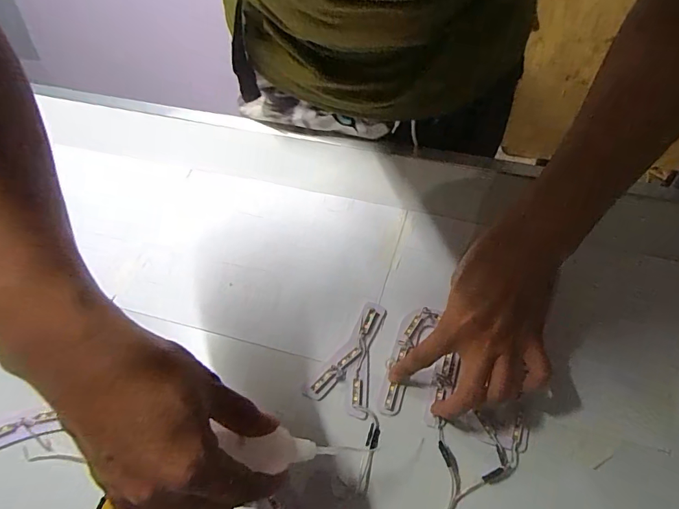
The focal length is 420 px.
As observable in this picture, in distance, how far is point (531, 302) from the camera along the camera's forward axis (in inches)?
12.50

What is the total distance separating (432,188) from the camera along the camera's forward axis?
1.633ft

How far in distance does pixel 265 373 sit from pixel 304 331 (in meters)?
0.055

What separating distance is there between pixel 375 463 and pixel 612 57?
1.242 feet

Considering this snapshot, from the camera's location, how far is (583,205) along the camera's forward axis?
310 mm

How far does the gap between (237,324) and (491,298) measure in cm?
25.6

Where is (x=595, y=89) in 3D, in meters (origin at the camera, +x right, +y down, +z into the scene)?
(0.198, -0.127, 0.312)

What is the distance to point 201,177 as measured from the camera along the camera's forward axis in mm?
564

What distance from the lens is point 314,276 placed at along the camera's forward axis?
46.8 centimetres

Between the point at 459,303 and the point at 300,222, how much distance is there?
9.37 inches

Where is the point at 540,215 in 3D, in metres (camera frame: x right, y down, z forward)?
(0.160, -0.031, 0.319)

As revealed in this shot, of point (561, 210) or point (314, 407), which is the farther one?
point (314, 407)

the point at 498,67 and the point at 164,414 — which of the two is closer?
the point at 164,414

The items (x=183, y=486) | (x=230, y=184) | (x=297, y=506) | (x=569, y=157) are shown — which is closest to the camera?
(x=183, y=486)

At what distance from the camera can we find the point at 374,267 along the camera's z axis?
45.4cm

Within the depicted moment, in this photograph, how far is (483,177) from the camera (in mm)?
491

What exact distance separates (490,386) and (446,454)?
7.5 cm

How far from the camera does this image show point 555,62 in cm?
81.3

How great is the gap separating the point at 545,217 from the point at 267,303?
0.941 ft

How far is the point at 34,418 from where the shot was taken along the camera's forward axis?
0.429m

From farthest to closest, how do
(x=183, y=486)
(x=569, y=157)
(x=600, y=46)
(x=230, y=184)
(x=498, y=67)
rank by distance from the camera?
(x=600, y=46), (x=230, y=184), (x=498, y=67), (x=569, y=157), (x=183, y=486)

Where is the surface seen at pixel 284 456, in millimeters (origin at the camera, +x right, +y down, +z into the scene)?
(-38, 145, 300)

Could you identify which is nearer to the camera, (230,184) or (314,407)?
(314,407)
